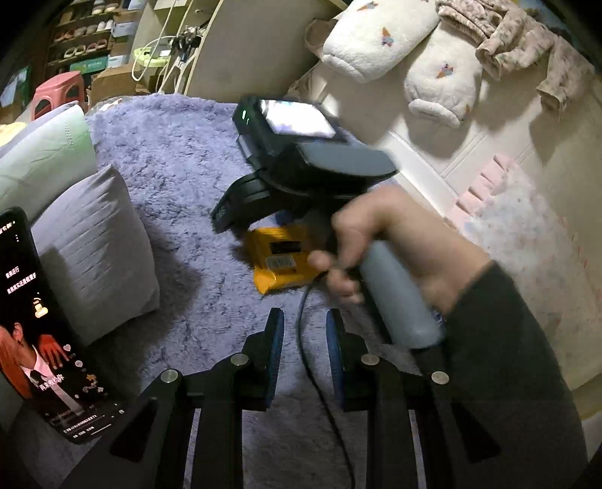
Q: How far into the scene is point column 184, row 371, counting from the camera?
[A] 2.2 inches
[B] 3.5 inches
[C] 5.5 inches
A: [C] 5.5 inches
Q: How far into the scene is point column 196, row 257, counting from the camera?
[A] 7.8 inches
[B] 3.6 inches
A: [A] 7.8 inches
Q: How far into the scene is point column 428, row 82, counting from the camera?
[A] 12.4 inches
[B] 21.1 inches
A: [A] 12.4 inches
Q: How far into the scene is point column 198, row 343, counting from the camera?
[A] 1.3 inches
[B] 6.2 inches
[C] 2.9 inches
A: [B] 6.2 inches
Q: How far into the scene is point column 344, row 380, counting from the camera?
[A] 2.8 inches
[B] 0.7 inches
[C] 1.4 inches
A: [A] 2.8 inches
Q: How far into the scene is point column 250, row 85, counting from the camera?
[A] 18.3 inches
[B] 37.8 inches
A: [A] 18.3 inches
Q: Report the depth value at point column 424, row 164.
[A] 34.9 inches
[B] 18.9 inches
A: [B] 18.9 inches
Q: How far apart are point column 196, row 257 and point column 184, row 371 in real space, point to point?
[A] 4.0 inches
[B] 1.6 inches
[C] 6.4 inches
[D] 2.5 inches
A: [A] 4.0 inches
